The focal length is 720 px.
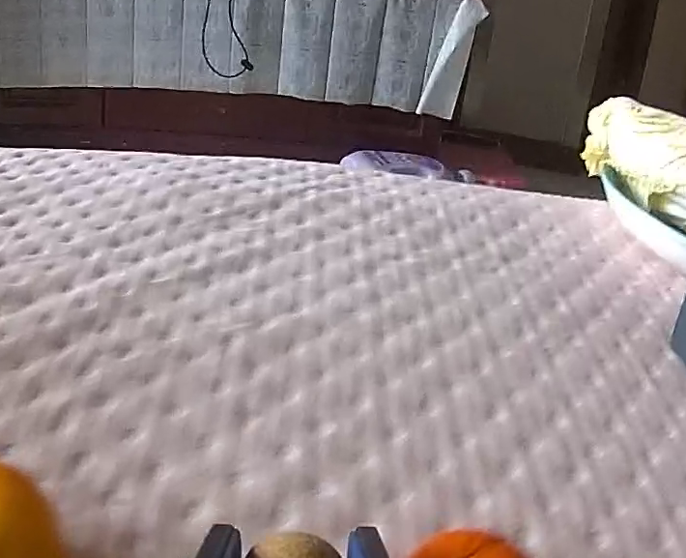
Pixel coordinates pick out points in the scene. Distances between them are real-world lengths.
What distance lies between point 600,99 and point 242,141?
1.171m

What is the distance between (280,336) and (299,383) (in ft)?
0.100

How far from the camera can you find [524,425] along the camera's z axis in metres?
0.258

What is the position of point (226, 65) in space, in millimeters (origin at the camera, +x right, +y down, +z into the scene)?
(-265, -506, 1632)

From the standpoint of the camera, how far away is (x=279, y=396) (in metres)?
0.254

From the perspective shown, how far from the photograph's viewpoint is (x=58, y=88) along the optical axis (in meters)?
1.645

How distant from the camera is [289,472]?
22.0 centimetres

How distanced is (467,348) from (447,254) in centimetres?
9.1

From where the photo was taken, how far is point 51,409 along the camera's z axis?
0.229 meters

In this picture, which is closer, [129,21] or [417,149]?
[129,21]

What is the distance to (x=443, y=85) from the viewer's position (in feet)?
5.473

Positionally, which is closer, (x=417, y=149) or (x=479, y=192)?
(x=479, y=192)

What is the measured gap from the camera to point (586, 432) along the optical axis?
0.259 m

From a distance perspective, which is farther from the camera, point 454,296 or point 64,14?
point 64,14

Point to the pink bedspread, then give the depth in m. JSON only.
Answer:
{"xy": [201, 311], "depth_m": 0.296}

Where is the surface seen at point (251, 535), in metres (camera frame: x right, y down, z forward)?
(-0.026, 0.072, 0.195)

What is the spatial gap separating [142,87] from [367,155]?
560 mm

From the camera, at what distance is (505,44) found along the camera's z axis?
2.013 metres
